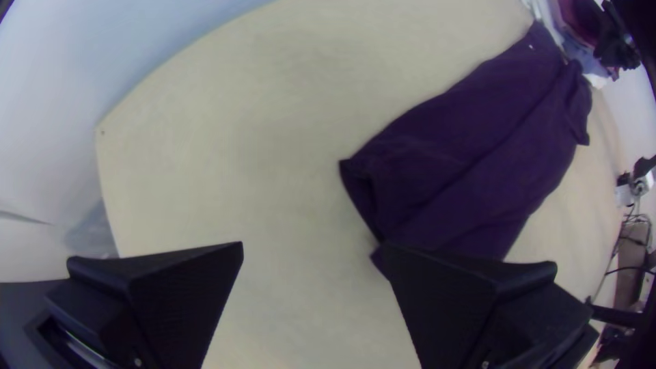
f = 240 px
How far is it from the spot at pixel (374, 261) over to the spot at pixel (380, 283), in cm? My estimate is 2.6 cm.
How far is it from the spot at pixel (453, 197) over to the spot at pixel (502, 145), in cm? My estimate is 10.8 cm.
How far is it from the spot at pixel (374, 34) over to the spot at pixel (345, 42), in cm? My estimate is 4.3 cm.
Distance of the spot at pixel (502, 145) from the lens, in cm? I'd estimate 19.8 cm.
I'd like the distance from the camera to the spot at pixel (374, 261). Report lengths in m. Its depth is about 0.203 m.
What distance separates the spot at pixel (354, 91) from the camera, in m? Roughly 0.237 m.
